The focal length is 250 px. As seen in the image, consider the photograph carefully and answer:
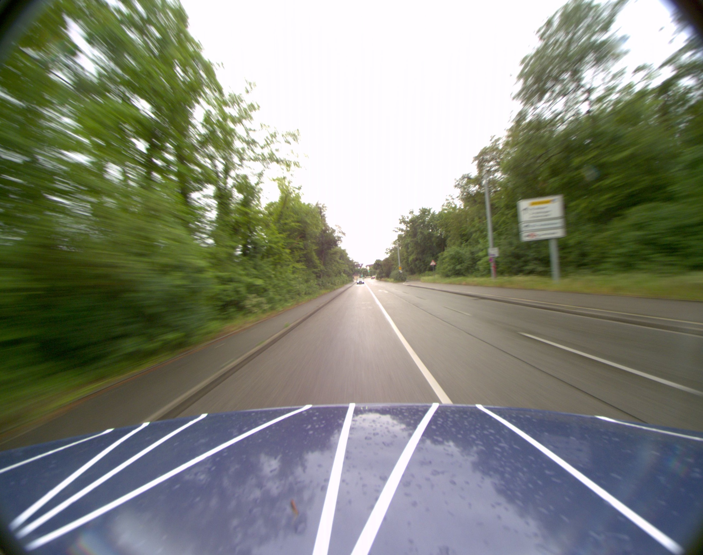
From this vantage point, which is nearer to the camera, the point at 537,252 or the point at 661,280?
the point at 661,280

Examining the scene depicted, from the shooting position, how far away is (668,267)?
9.57 m

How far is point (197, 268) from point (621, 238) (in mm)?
16529

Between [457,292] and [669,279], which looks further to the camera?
[457,292]

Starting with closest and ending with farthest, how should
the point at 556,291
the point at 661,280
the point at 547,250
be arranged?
the point at 661,280, the point at 556,291, the point at 547,250

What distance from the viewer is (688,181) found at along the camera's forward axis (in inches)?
415

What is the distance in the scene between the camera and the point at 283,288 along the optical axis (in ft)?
44.8

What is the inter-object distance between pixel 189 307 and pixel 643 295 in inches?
569

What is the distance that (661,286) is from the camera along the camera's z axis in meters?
8.36

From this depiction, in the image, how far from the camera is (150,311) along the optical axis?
13.6 feet

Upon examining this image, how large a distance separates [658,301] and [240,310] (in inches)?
572

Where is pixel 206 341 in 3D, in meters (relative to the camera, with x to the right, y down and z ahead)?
(-3.86, 1.60, 6.52)

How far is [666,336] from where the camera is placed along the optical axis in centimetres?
554

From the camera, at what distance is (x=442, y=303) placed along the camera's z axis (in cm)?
1331

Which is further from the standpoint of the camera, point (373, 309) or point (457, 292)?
point (457, 292)

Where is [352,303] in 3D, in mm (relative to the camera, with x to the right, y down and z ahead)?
(-10, 1504, 16134)

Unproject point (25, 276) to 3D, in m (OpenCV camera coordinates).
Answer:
(-5.33, -0.06, 4.02)

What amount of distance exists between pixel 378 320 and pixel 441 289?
14.0m

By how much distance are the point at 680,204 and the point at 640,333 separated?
1013 cm

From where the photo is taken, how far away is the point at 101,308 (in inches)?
171

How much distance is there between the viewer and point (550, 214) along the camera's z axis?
43.2 ft

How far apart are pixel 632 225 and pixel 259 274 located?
1717 centimetres

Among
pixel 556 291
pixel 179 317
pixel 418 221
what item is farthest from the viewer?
pixel 418 221
